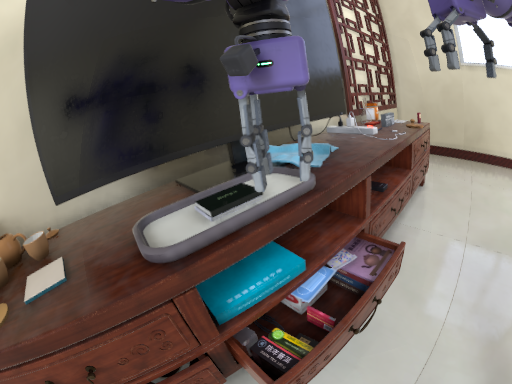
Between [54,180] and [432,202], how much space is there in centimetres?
153.9

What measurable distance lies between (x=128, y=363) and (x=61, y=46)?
0.62 metres

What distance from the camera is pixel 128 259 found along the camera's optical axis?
0.979 ft

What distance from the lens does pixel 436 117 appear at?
5.013 feet

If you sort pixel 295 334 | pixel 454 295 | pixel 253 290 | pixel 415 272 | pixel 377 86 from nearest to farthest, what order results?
1. pixel 253 290
2. pixel 295 334
3. pixel 454 295
4. pixel 415 272
5. pixel 377 86

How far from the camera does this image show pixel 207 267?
0.930ft

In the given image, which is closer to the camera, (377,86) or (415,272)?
(415,272)

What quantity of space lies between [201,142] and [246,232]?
12.91 inches

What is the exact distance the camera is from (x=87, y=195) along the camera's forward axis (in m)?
0.54

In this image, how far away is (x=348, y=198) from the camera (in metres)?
0.58

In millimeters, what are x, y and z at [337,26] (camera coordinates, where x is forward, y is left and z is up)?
(1041, -491, 998)

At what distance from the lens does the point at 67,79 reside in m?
0.32

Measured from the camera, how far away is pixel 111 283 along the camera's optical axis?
24.6 centimetres

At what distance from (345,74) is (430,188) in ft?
2.88

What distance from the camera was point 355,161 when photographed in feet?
1.80

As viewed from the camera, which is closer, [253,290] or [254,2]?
[254,2]

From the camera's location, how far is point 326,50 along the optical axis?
0.79 metres

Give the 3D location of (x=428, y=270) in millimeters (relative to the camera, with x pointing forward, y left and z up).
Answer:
(593, -603, -275)

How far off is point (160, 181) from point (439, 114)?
2247 mm

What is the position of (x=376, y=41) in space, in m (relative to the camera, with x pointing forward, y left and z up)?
(1.417, -1.019, 1.273)

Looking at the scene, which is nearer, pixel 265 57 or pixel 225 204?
pixel 265 57

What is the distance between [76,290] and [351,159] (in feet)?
2.17

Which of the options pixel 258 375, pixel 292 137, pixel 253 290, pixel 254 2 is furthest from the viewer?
pixel 292 137
